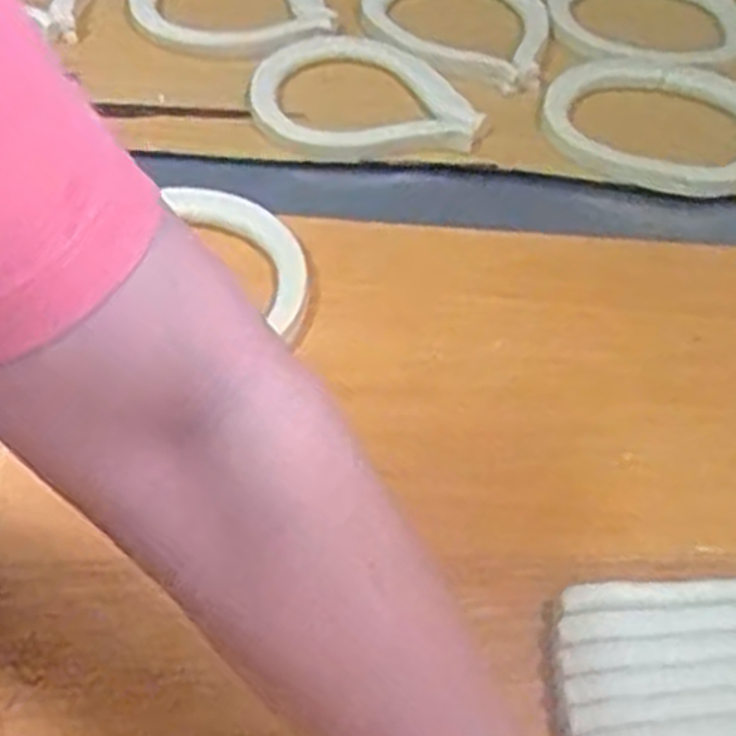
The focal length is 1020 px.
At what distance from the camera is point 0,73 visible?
24.0 cm

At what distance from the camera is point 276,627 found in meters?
0.302

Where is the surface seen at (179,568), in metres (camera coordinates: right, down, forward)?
(-0.056, 0.060, 0.300)

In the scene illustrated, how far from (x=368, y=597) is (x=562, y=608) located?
0.214 metres

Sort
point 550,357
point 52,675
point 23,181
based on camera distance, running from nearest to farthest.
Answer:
point 23,181
point 52,675
point 550,357

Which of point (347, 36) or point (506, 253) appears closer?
point (506, 253)

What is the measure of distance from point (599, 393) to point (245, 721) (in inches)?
11.70

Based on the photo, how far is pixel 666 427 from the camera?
0.614m

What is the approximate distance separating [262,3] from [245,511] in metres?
0.715

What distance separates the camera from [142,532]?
299mm

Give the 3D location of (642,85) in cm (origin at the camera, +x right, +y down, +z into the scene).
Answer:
(22.5, -23.0, 84.3)

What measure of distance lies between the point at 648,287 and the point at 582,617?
276 millimetres

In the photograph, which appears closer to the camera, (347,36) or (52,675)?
(52,675)

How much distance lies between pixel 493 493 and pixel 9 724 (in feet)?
0.916

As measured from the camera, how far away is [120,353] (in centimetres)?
27.3

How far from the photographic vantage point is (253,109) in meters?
0.774

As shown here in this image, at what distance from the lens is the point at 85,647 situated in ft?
1.572

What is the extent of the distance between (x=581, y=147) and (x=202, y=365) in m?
0.545

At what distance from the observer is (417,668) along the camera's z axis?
305mm

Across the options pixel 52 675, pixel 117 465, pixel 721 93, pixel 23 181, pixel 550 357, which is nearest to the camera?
pixel 23 181

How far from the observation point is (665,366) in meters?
0.644

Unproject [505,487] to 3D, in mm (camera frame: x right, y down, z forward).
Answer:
(79, 70, 583)

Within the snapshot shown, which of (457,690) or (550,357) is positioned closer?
(457,690)
